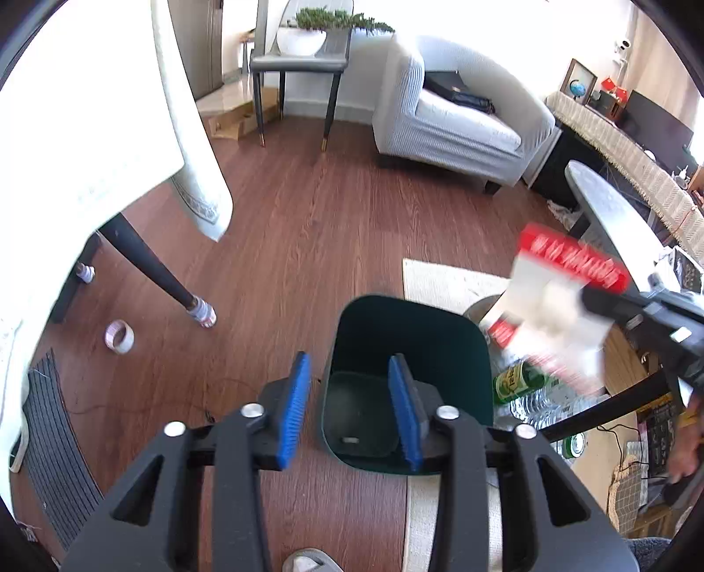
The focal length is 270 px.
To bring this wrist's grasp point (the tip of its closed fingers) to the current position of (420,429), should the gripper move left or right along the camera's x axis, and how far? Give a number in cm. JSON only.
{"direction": "right", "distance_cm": 2.1}

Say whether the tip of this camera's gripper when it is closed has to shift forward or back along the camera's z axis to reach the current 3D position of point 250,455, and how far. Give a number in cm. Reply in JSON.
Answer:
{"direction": "back", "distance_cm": 7.5}

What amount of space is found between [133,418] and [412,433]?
0.68 m

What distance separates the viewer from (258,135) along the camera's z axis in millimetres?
1162

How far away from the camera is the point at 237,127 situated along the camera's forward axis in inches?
42.98

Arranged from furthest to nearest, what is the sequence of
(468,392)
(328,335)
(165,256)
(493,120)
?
(493,120)
(165,256)
(328,335)
(468,392)

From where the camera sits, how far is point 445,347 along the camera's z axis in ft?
1.38

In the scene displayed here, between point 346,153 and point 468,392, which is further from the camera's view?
point 346,153

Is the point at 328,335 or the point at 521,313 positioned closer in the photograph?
the point at 521,313

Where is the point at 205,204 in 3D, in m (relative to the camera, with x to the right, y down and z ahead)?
(-0.196, -0.119, 0.318)

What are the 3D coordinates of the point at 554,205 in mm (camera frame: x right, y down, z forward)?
(1275, -535, 1265)

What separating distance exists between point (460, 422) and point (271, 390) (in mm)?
64

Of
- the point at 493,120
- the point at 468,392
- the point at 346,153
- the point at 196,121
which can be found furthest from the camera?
the point at 346,153

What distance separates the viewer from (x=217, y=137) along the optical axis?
112.8cm

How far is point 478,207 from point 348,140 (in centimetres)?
71.6

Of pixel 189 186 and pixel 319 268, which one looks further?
pixel 319 268

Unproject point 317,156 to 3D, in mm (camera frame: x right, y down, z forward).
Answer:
(-142, -597, 1084)

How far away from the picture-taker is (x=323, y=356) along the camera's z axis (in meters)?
0.60

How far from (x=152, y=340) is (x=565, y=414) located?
889 millimetres

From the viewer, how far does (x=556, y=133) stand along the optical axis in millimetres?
998

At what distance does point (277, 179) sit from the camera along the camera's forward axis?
948 millimetres

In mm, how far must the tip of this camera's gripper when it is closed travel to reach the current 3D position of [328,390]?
443

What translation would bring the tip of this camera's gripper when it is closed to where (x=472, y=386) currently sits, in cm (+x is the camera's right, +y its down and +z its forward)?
(18.1, 10.5, 22.2)

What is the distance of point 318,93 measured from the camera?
125.4 centimetres

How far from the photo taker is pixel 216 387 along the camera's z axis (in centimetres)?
51.5

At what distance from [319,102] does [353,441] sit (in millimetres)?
1636

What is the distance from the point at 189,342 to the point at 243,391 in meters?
0.18
